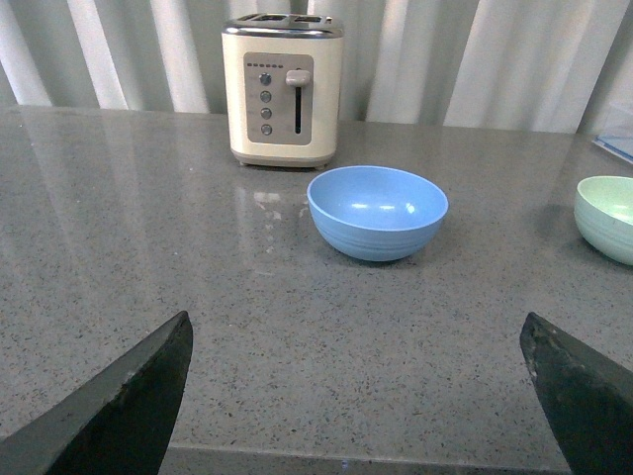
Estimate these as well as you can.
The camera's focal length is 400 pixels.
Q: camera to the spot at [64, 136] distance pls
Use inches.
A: approximately 25.9 in
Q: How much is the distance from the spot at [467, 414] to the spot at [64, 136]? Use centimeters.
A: approximately 72.1 cm
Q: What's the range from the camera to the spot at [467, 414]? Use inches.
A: approximately 9.7 in
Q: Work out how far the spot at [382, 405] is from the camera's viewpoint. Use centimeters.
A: approximately 24.9 cm
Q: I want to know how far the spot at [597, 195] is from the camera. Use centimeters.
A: approximately 44.1 cm
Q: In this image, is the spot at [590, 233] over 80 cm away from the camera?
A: no
